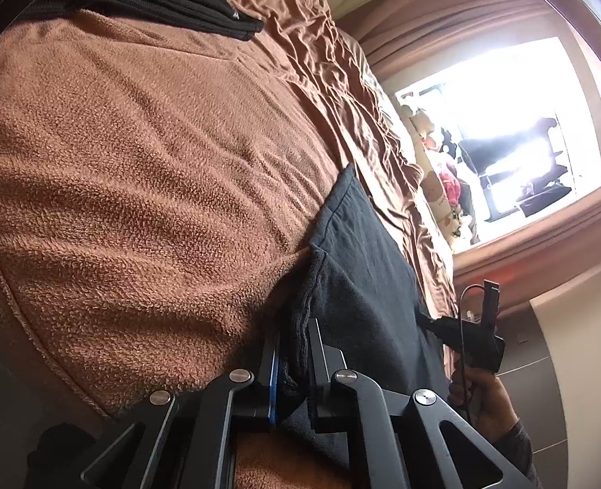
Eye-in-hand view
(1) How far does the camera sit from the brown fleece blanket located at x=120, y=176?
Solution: Roughly 3.1 in.
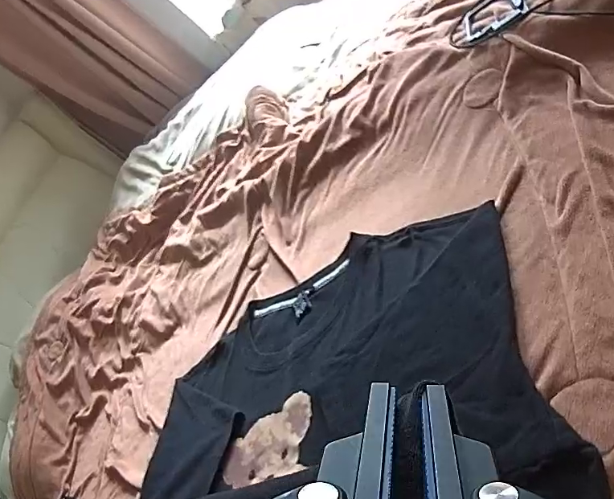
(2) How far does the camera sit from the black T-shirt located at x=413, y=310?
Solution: Roughly 14.4 in.
